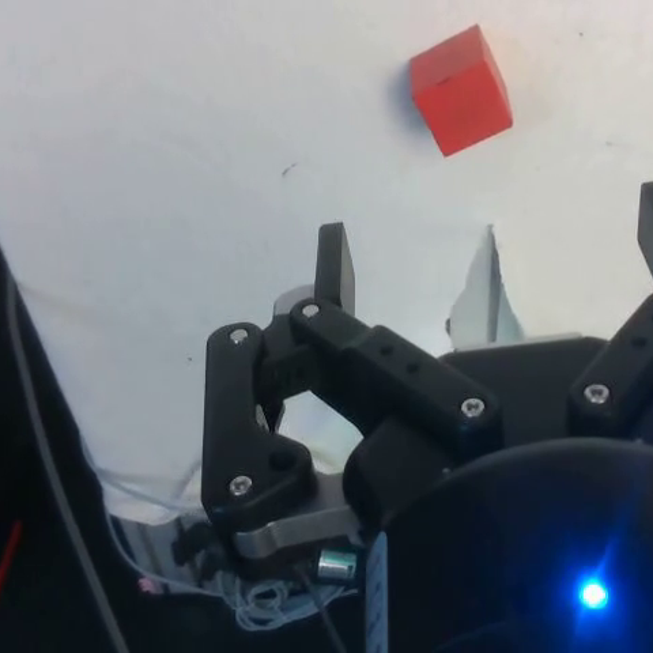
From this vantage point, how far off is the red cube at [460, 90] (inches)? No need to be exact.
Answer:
20 inches.
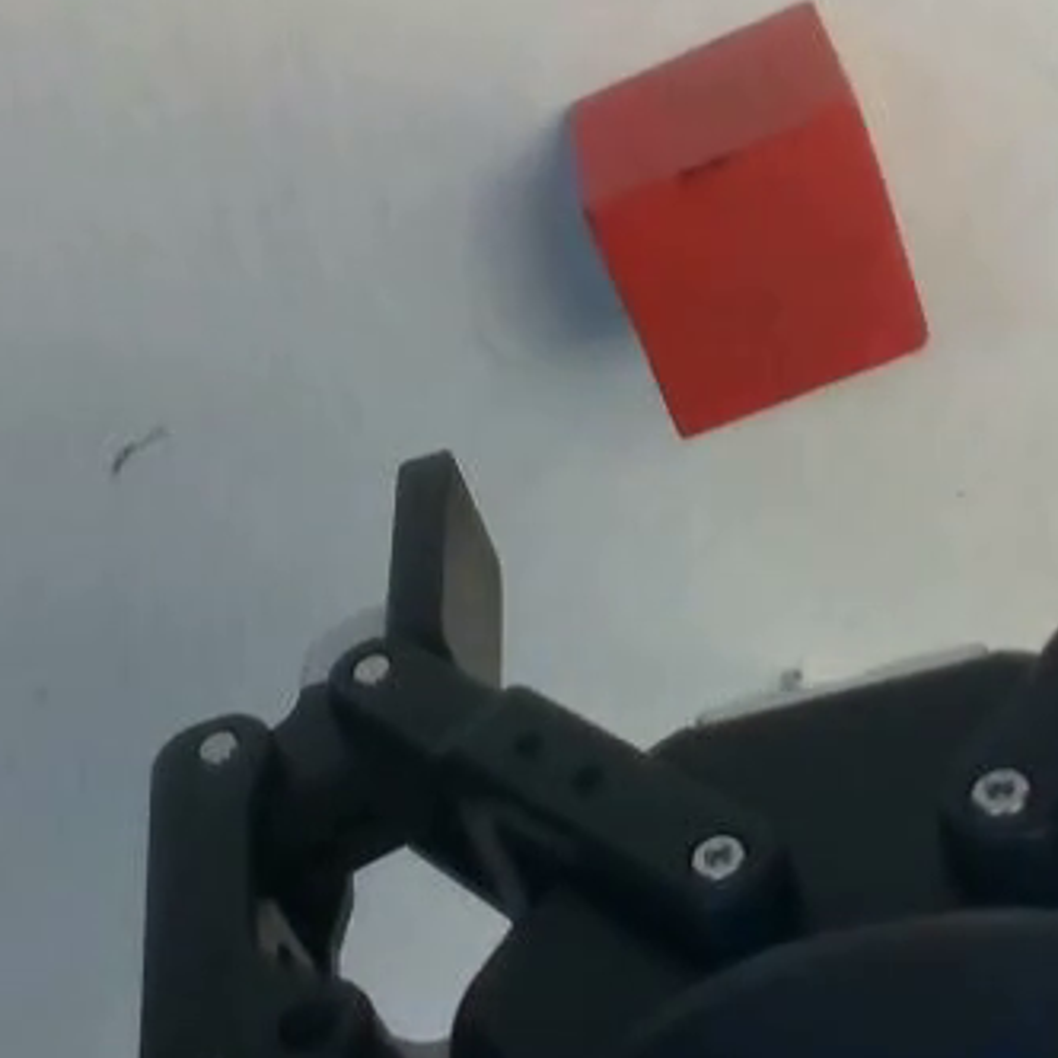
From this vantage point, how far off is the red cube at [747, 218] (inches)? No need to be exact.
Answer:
13 inches.
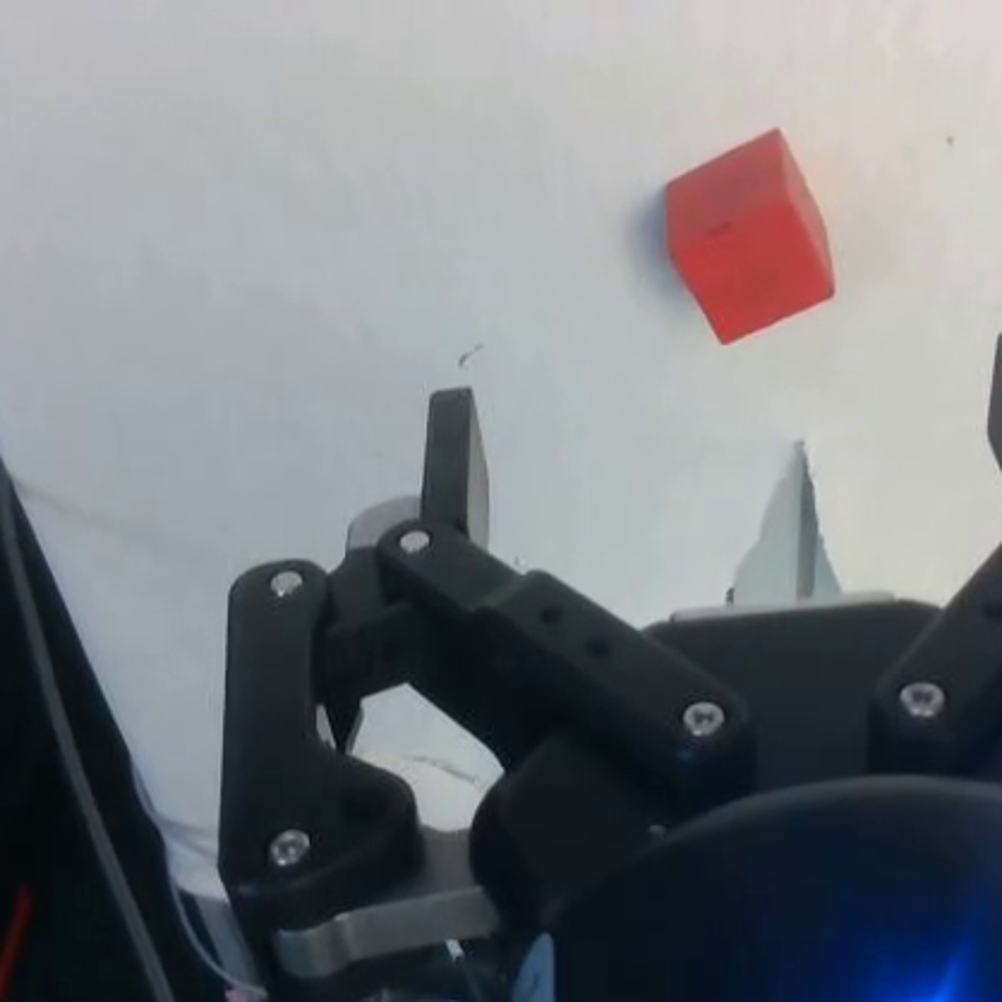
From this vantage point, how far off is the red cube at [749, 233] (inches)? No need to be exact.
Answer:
21 inches.
